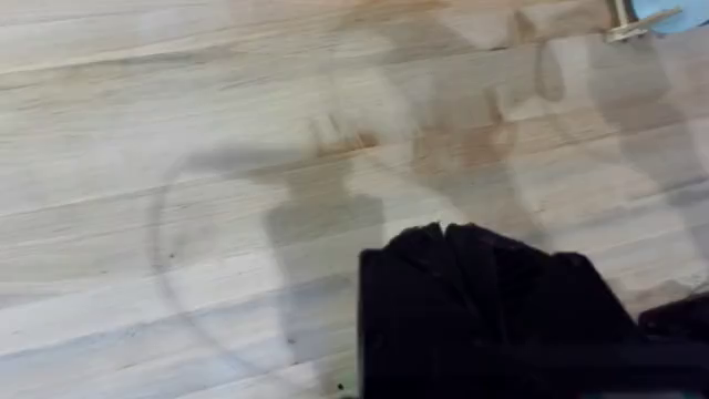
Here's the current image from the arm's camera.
Quick one: depth of the surface at (345, 252)?
1. 254 millimeters
2. 137 millimeters
3. 877 millimeters
4. 472 millimeters
4.
In three-dimensional space, how far apart are the surface at (345, 252) and the surface at (194, 313)?
1. 179 millimeters
2. 122 millimeters
1.
Which is the far one, the surface at (656, 108) or the surface at (247, 244)?
1. the surface at (656, 108)
2. the surface at (247, 244)
1.
